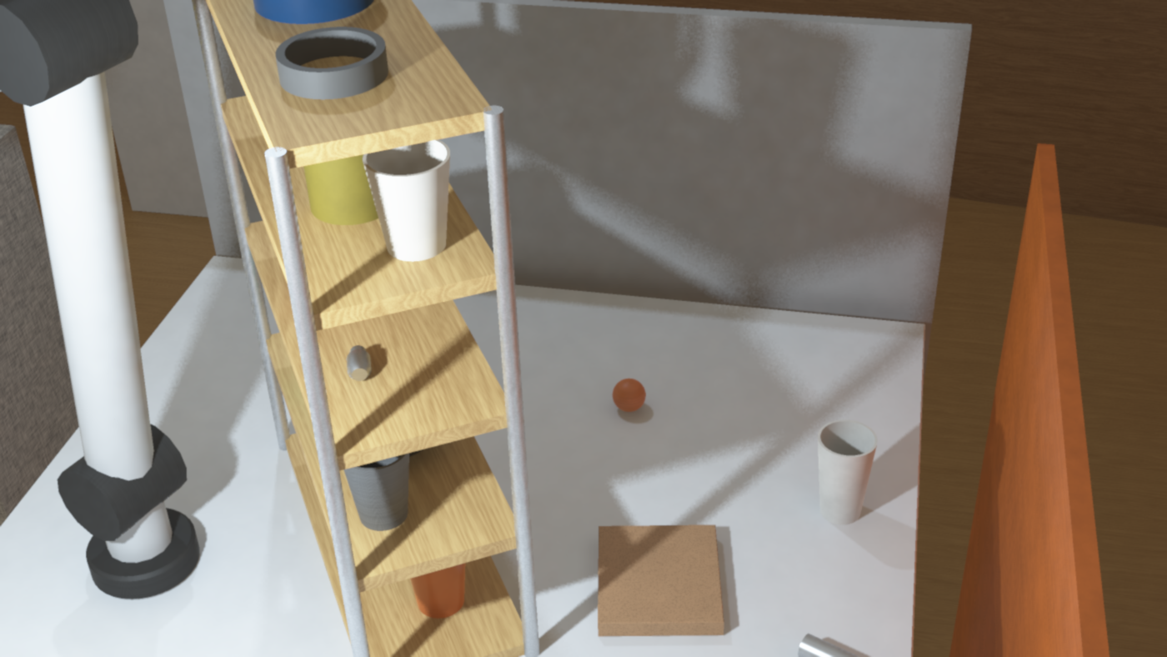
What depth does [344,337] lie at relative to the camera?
142.8cm

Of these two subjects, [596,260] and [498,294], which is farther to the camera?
[596,260]

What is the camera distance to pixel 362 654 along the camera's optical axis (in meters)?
1.409

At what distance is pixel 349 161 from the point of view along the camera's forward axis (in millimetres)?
1269

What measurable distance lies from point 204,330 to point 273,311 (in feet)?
1.889

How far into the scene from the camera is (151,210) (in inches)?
160.63

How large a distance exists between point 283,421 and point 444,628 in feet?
1.282

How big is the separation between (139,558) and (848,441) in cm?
80.6

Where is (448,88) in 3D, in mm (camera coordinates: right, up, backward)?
(-111, 197, -1181)

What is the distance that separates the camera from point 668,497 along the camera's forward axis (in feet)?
5.581

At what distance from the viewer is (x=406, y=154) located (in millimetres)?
1257

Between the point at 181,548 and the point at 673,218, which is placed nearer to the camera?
the point at 181,548

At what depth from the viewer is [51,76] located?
1.174 metres

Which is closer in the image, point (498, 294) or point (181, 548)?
point (498, 294)

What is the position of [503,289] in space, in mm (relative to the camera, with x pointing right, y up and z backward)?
(-69, 33, -1236)

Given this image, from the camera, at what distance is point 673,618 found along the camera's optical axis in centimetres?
151.5

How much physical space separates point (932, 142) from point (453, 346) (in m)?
0.770
